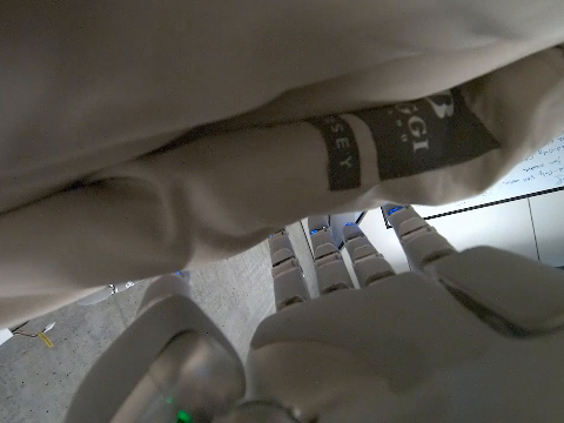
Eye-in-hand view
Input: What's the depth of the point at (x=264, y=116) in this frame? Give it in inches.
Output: I'd estimate 3.2 in.
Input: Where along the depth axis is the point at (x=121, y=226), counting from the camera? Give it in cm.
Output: The point at (x=121, y=226) sits about 7.5 cm away.
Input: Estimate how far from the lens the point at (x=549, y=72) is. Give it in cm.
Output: Approximately 9.8 cm.
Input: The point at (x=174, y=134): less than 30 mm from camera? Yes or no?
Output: no
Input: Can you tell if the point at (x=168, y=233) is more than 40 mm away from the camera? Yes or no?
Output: yes
